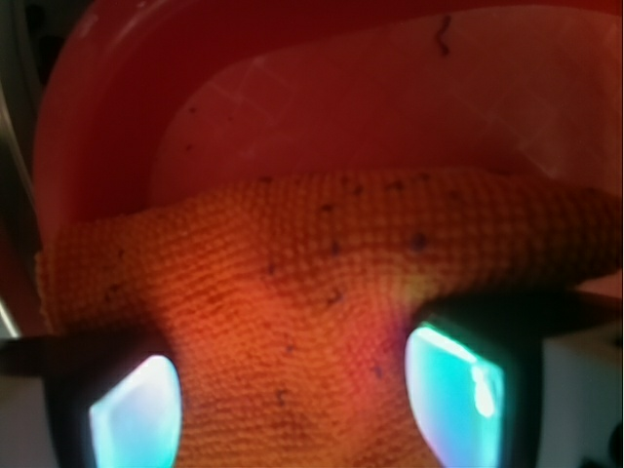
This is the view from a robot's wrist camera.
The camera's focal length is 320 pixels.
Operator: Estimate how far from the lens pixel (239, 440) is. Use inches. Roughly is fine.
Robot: about 3 inches
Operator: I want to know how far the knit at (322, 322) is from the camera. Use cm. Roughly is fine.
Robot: about 6 centimetres
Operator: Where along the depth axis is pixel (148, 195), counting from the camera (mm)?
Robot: about 70 millimetres
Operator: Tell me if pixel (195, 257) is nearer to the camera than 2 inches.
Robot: no
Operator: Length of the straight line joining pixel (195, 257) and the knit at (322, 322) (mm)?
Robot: about 27 millimetres
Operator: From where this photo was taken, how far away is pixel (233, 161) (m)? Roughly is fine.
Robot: about 0.06 metres
